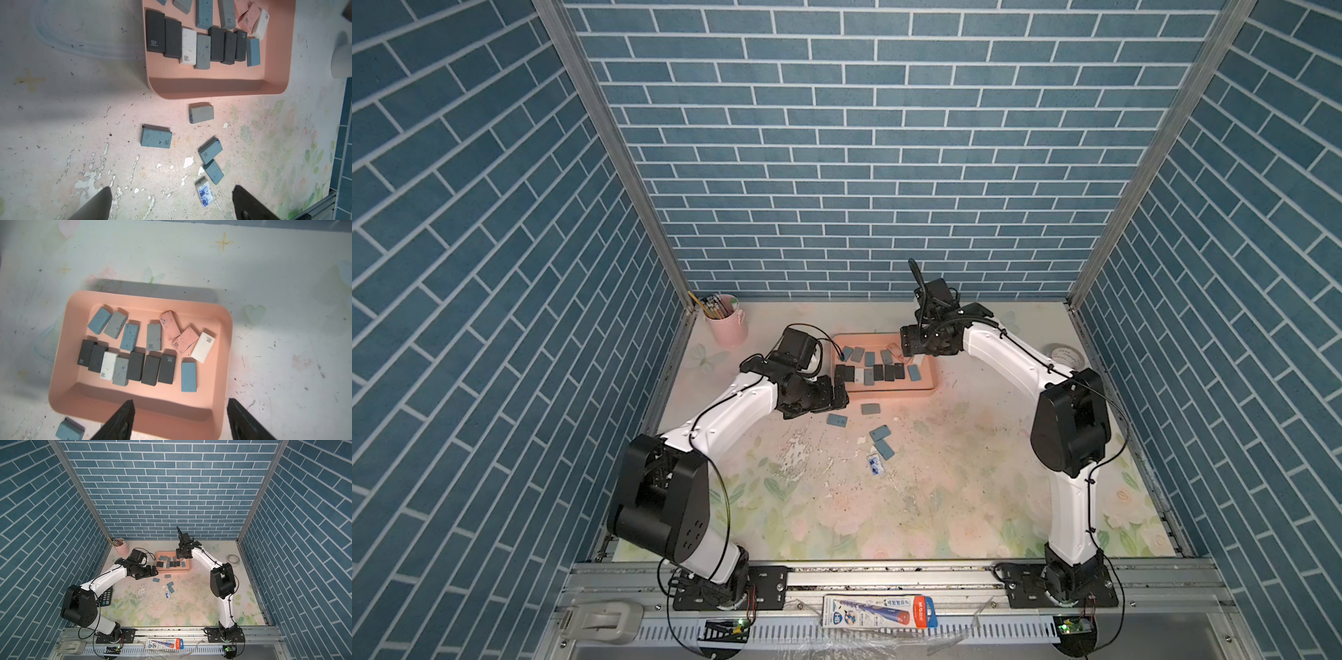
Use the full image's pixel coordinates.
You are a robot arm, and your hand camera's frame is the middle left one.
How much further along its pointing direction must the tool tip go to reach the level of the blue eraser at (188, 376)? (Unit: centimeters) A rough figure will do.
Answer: 9 cm ahead.
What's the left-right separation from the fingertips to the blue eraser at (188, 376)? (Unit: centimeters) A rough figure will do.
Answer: Best guess: 2 cm to the right.
